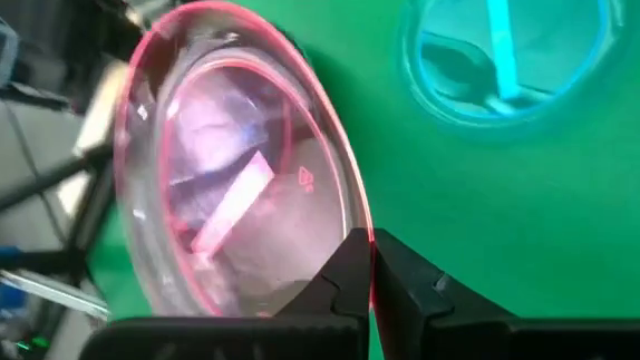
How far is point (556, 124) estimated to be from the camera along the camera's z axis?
23.0 centimetres

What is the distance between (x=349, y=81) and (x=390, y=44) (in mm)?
50

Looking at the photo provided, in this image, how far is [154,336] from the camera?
1.41 inches

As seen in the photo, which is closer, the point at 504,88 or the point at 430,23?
the point at 504,88

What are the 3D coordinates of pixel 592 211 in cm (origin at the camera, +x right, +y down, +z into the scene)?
(16.6, 1.9, 21.4)

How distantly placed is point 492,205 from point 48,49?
471 mm

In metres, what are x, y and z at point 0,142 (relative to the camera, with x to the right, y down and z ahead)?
(-2.854, -0.339, 3.294)

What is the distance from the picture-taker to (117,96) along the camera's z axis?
556 mm

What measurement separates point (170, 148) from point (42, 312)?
0.661 meters

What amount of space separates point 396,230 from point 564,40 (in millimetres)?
175

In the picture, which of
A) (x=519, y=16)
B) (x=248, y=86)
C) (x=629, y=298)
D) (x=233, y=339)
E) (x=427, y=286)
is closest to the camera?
(x=233, y=339)

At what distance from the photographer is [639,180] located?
0.202 meters

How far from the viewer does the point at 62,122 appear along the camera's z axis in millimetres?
2636

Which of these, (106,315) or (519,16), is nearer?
(519,16)

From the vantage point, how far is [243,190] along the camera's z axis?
0.546 ft

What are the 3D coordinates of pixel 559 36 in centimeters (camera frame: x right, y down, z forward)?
(15.9, -9.5, 23.3)

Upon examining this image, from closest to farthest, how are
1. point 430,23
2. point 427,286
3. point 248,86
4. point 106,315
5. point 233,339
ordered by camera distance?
point 233,339
point 427,286
point 248,86
point 430,23
point 106,315

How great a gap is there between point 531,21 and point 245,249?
242 mm

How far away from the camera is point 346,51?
0.344 meters

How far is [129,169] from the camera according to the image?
18.8 cm

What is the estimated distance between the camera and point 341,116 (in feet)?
1.108

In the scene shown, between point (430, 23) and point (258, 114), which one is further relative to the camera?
point (430, 23)

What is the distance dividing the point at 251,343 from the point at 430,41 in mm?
300
